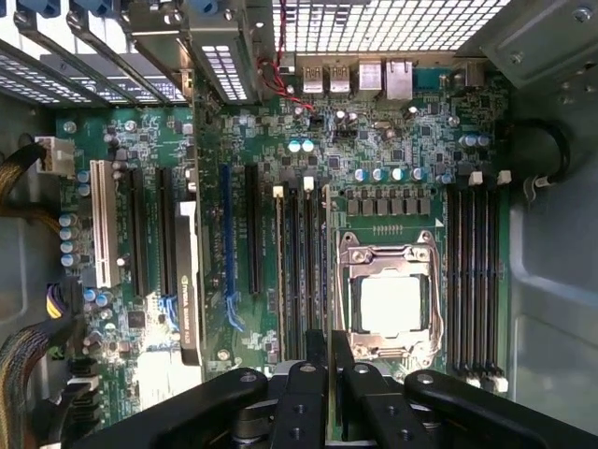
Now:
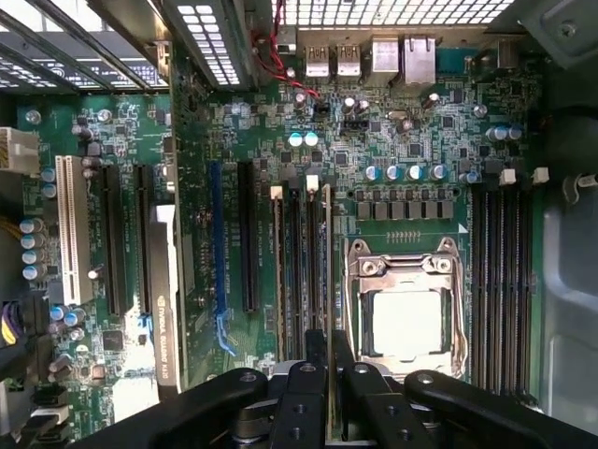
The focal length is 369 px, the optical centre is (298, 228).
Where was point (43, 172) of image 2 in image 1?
[78, 174]
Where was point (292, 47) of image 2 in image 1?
[292, 68]
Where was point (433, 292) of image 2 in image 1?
[413, 277]
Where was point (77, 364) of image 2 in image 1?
[105, 340]
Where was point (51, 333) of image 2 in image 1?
[85, 312]
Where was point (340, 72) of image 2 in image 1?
[332, 89]
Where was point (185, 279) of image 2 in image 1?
[204, 262]
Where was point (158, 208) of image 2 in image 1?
[181, 204]
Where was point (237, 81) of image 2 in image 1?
[245, 97]
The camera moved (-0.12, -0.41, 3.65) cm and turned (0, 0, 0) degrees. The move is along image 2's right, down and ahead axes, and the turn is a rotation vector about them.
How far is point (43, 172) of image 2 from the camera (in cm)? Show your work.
In image 1: (78, 174)
Lens distortion: small
Corrected for the turn = (78, 174) rotated by (0, 0, 0) degrees = (78, 174)
Parallax in x = 78 − 43 = 35 px
Pixels from centre = 78 − 298 = -220 px
Depth = (focal length × move right − pixels from centre × move ahead) ÷ parallax = (369 × (-0.12) − (-220) × 3.65) ÷ 35 = (-44.28 − (-803)) ÷ 35 = 758.72 ÷ 35 = 21.7 cm
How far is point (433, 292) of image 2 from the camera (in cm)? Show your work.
In image 1: (413, 277)
Lens distortion: small
Corrected for the turn = (413, 277) rotated by (0, 0, 0) degrees = (413, 277)
Parallax in x = 413 − 433 = -20 px
Pixels from centre = 413 − 298 = 115 px
Depth = (focal length × move right − pixels from centre × move ahead) ÷ parallax = (369 × (-0.12) − 115 × 3.65) ÷ (-20) = (-44.28 − 419.75) ÷ (-20) = -464.03 ÷ (-20) = 23.2 cm
